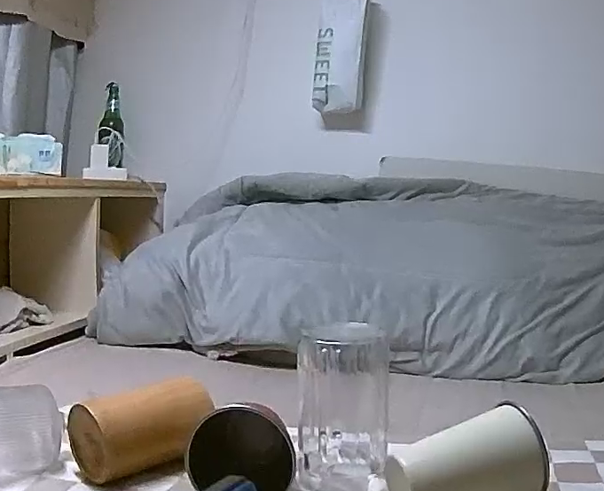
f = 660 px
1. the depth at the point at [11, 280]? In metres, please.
1.45m, roughly.
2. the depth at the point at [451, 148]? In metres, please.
1.59m, roughly.
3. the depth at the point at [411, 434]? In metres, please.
0.88m, roughly.
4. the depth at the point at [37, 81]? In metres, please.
1.60m, roughly.
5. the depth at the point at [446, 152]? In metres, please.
1.59m, roughly.
